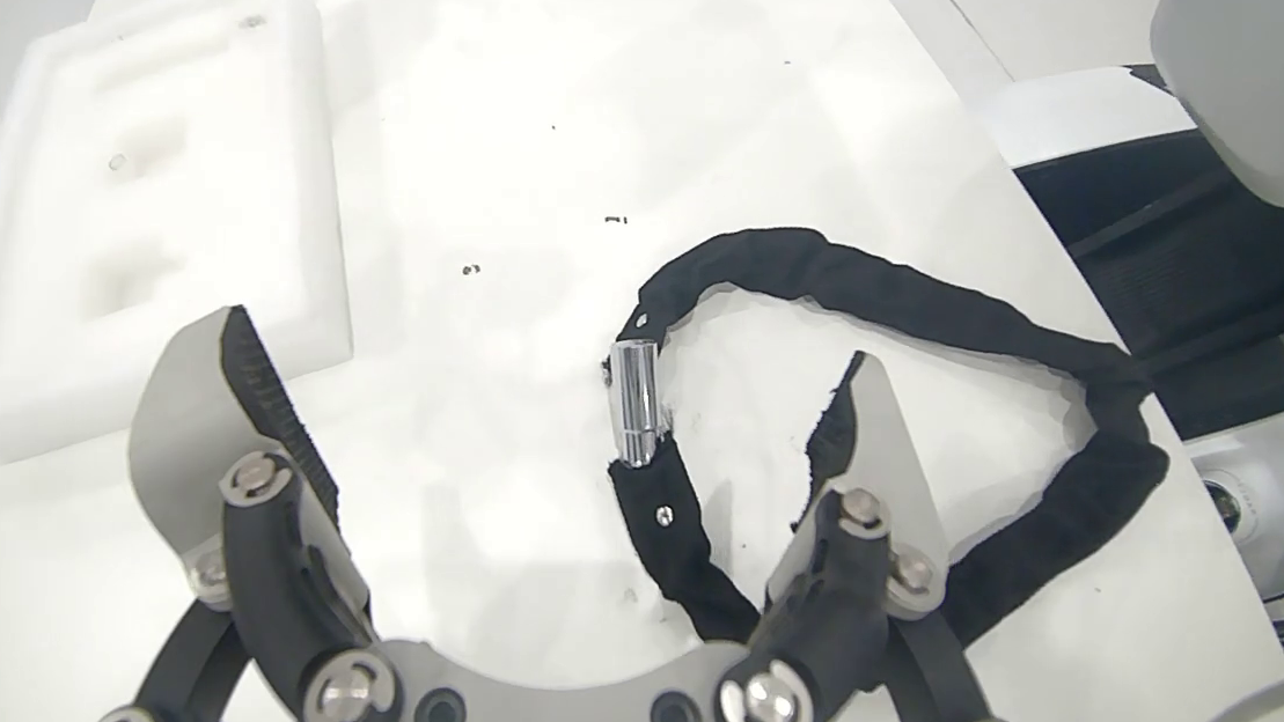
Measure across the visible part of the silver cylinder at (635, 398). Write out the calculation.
Real span ≈ 4.9 cm
Edges: (629, 340), (644, 466)
Span in pixels = √((644 − 629)² + (466 − 340)²) = 127 px
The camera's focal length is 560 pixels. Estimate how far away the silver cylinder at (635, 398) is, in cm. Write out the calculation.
Distance from the camera = focal length × real span / span in pixels = 560 × 4.9 / 127 = 21.6 cm
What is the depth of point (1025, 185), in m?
0.58
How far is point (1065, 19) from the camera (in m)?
1.13
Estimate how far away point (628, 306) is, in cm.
27.1
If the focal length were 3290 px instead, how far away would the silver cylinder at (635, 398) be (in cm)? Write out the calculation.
Distance from the camera = focal length × real span / span in pixels = 3290 × 4.9 / 127 = 126.9 cm
